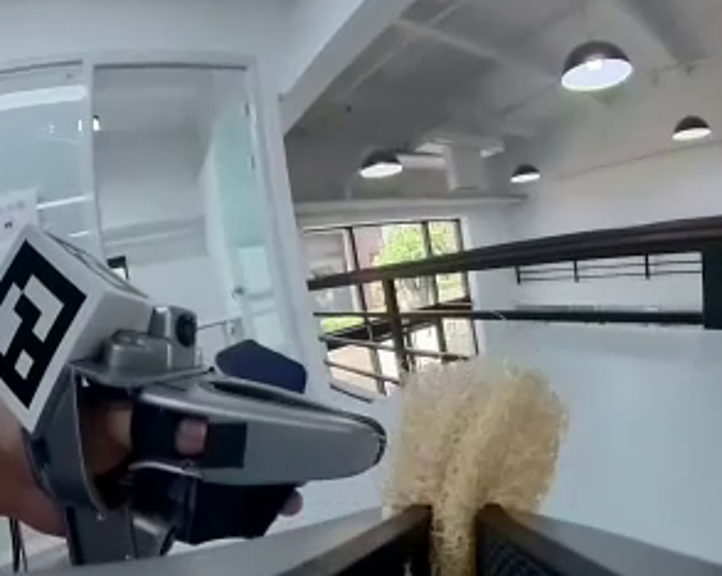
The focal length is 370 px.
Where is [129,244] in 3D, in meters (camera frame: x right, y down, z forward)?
(-1.445, -0.280, 2.269)

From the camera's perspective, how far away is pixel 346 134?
5.607 meters

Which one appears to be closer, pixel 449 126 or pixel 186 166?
pixel 186 166

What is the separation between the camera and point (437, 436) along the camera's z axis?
11.0 centimetres

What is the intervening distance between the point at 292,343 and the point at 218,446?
2327 millimetres

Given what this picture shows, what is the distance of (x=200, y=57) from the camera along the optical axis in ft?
6.854

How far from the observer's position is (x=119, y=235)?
2.235 m

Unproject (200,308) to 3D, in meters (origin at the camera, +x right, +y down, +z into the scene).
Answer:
(-1.089, 0.128, 2.550)

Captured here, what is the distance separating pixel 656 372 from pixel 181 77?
106.85 inches

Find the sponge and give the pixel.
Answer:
(469,441)

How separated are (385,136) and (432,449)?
236.46 inches

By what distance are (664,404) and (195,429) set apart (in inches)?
19.36

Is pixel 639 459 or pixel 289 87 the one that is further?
pixel 289 87

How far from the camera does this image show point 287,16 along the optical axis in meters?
2.242

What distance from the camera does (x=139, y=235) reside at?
230.5 centimetres

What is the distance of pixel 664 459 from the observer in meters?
0.258

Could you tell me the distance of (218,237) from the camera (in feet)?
8.435

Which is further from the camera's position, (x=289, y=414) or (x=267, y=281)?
(x=267, y=281)
